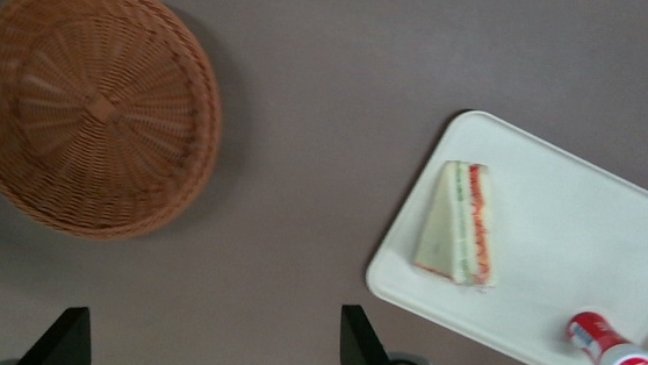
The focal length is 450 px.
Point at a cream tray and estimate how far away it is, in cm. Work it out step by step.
Position in the image: (567, 256)
Edges: (497, 350), (583, 160)
Span in the image = √((583 − 497)² + (350 − 160)²) = 209 px
Actual span ≈ 26.7 cm
Distance from the camera = focal length × actual span ÷ span in the image = 450 × 26.7 ÷ 209 = 57.5 cm
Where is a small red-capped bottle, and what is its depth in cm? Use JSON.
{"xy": [602, 349], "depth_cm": 52.2}
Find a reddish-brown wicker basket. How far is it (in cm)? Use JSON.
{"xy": [90, 104], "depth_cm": 52.7}
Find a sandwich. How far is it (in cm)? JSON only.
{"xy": [460, 223], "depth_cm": 49.6}
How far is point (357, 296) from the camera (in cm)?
58.0
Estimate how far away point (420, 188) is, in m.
0.544
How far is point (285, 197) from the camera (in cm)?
55.8
